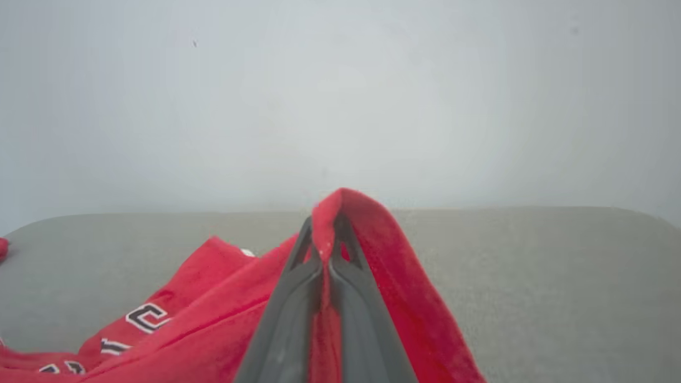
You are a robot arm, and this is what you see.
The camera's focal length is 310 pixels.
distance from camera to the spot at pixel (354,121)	21.0 inches.
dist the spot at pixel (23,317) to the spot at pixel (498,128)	27.0 inches.
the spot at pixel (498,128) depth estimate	19.5 inches.
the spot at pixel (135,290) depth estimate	13.5 inches.
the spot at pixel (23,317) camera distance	12.7 inches.
